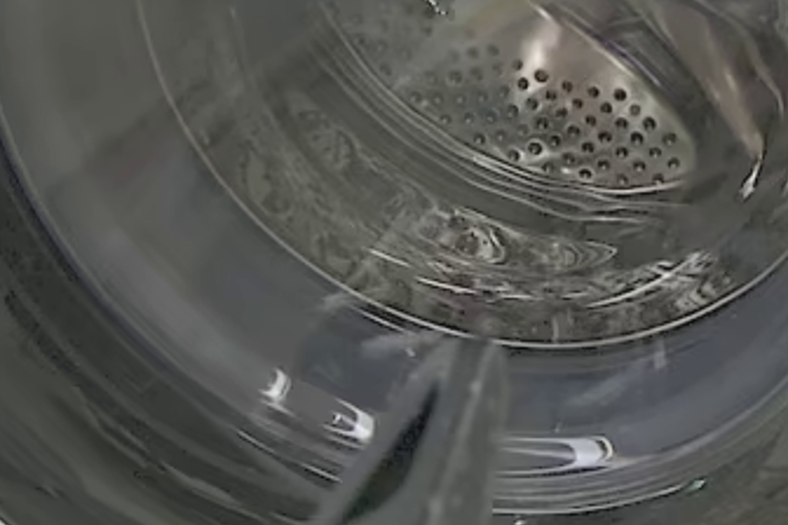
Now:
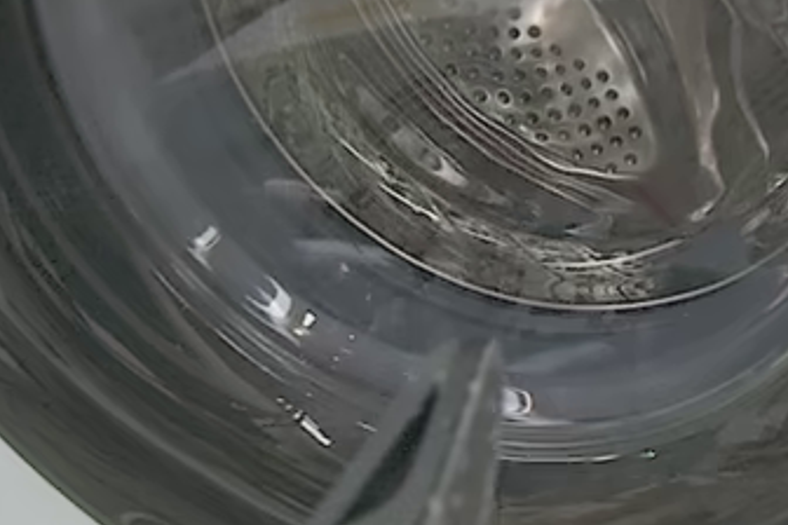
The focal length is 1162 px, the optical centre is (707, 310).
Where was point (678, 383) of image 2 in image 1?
[758, 377]
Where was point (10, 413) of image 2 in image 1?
out of view
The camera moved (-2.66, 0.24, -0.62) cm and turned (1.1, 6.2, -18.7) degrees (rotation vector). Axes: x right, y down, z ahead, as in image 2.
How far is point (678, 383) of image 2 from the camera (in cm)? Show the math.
In image 1: (758, 377)
Lens distortion: small
With the camera's turn undone = (758, 377) rotated by (-1.1, -6.2, 18.7) degrees = (606, 392)
Shift in x = 606 − 678 = -72 px
Pixels from centre = 606 − 707 = -101 px
Depth = (focal length × move right − pixels from centre × move ahead) ÷ shift = (1162 × (-2.66) − (-101) × (-0.62)) ÷ (-72) = (-3090.92 − 62.62) ÷ (-72) = -3153.54 ÷ (-72) = 43.8 cm
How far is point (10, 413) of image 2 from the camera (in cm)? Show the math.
In image 1: out of view, so can't triangulate
Depth by eye ≈ 45.2 cm
